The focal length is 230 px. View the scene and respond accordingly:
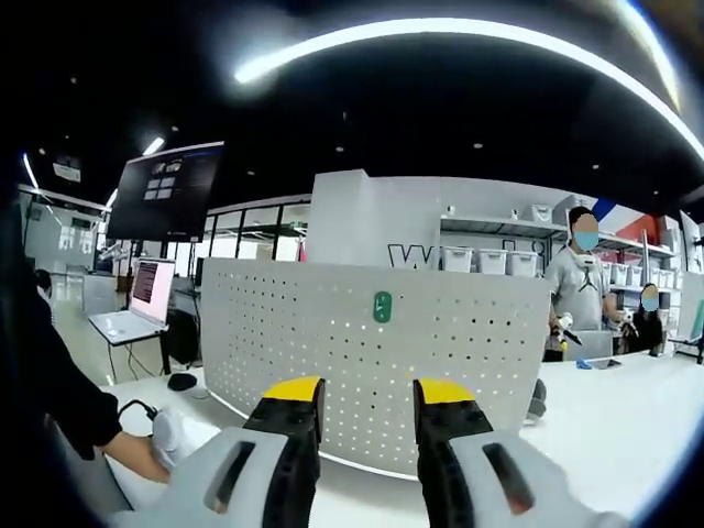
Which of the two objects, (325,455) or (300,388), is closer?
(300,388)

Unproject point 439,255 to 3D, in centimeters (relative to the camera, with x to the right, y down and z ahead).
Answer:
(73.3, -13.3, 219.4)

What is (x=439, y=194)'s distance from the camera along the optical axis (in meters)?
2.74

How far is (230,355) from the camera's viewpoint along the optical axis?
1.428 ft

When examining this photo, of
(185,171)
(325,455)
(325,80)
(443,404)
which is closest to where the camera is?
(443,404)

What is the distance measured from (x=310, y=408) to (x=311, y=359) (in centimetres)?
31.3

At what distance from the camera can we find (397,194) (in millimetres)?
2905

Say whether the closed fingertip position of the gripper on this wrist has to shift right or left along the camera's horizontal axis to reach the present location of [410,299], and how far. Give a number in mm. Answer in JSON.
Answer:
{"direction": "right", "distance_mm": 53}

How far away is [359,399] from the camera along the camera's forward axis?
0.33 meters

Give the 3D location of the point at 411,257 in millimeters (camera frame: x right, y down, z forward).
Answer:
(570, -137, 2749)

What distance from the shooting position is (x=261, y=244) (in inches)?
166.38

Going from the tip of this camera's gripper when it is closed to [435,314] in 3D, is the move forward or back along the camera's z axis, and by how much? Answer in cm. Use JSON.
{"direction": "forward", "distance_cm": 17.4}

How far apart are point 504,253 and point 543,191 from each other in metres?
1.43

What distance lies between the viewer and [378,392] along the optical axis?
1.043 feet

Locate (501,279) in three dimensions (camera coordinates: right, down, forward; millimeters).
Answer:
(184, 14, 275)

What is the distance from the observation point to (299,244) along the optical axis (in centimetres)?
289.8

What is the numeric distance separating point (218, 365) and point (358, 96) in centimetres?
249.6

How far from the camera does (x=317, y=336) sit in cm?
36.0

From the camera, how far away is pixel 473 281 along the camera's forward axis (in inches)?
11.35

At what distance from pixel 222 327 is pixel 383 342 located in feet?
1.21

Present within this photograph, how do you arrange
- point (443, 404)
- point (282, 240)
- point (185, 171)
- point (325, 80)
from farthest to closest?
point (282, 240) → point (325, 80) → point (185, 171) → point (443, 404)

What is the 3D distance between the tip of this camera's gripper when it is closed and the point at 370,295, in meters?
0.21

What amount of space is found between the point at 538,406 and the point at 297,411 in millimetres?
689

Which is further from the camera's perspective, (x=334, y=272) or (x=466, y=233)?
(x=466, y=233)

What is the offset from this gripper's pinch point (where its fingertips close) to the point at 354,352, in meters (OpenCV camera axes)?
(-0.026, 0.070, 0.208)

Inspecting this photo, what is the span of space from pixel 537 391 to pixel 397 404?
1.694 ft

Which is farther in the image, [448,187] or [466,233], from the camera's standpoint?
[448,187]
